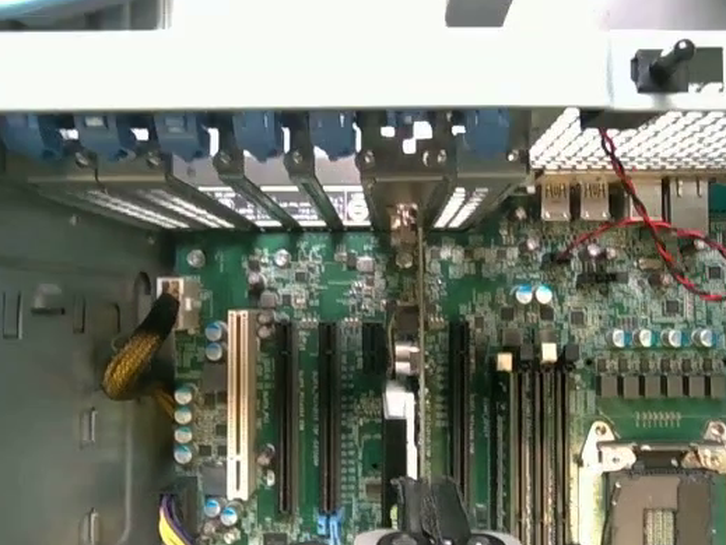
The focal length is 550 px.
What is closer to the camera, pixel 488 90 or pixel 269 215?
pixel 488 90

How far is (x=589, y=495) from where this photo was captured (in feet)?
0.830

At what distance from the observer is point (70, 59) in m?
0.119

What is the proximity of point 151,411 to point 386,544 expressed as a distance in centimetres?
18.4

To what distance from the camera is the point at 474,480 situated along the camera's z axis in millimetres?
257

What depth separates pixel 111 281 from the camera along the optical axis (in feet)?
0.744

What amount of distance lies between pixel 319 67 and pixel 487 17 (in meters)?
0.186

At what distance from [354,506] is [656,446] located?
145 mm

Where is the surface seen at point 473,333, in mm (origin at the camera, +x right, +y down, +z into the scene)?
(53, 29, 262)

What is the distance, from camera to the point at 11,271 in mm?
168

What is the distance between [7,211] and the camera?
0.165 metres

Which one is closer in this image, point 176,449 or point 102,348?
point 102,348

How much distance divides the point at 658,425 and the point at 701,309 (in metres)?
0.060

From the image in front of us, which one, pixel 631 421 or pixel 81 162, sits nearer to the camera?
pixel 81 162

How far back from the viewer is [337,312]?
26.6cm

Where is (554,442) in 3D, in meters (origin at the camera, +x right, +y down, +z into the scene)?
(0.091, 0.081, 0.255)

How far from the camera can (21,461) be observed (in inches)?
6.69
